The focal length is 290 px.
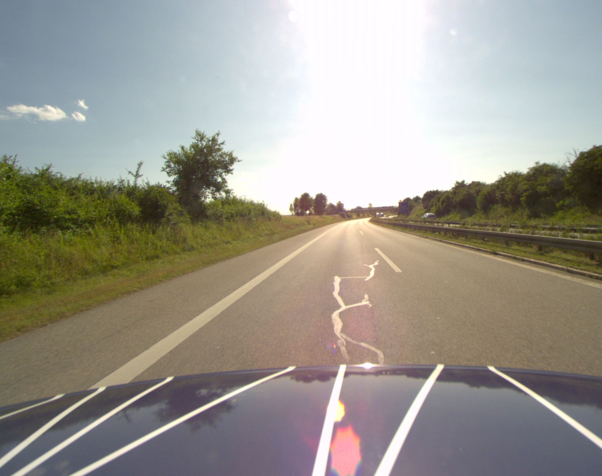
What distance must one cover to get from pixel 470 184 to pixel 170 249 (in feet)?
206

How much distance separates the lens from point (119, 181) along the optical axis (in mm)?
17271

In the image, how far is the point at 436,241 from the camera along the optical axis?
1651 centimetres

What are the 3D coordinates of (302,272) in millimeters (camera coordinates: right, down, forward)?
(133, 1047, 9038)

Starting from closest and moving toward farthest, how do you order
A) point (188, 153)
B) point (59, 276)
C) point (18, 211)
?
1. point (59, 276)
2. point (18, 211)
3. point (188, 153)

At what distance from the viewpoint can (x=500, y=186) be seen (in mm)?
42908

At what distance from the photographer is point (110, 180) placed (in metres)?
17.6

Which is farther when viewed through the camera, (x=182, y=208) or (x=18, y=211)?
(x=182, y=208)

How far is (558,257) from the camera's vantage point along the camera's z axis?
7823 mm

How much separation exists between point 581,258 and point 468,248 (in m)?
5.02

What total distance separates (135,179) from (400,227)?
86.0 feet

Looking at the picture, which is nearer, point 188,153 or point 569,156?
point 188,153

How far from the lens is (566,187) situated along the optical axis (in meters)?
27.0

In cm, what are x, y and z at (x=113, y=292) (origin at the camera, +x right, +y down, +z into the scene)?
(-424, 123, 755)

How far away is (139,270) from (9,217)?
3.92 metres

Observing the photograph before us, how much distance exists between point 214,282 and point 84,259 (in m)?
6.02

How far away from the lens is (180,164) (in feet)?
80.0

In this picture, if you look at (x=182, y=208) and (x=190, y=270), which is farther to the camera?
(x=182, y=208)

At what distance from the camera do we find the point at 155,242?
49.4ft

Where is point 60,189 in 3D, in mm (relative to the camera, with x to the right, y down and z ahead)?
(-9826, -2111, 13649)

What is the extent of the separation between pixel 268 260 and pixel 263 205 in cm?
2656

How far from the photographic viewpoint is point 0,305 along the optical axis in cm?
827

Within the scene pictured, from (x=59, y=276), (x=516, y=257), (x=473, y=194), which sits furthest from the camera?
(x=473, y=194)
